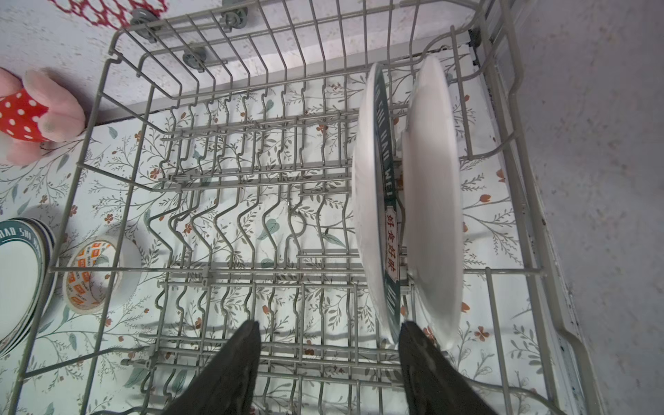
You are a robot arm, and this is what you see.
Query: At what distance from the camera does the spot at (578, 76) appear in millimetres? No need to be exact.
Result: About 223 mm.
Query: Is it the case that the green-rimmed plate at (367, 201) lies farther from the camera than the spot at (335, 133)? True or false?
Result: false
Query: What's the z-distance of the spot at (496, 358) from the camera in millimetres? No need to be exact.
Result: 216 mm from the camera.
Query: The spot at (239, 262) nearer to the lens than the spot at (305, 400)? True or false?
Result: false
